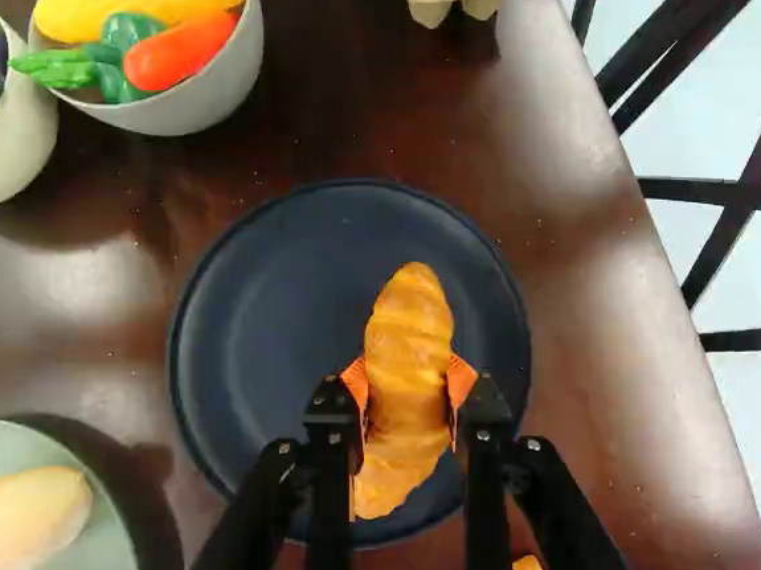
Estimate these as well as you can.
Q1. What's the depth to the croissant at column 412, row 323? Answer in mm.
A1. 159 millimeters

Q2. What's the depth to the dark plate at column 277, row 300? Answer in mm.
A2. 237 millimeters

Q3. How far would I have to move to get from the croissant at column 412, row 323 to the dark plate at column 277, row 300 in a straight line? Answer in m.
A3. 0.128 meters

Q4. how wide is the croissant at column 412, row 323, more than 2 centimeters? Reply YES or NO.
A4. YES

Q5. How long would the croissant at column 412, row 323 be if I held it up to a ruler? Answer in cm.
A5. 13.2 centimeters

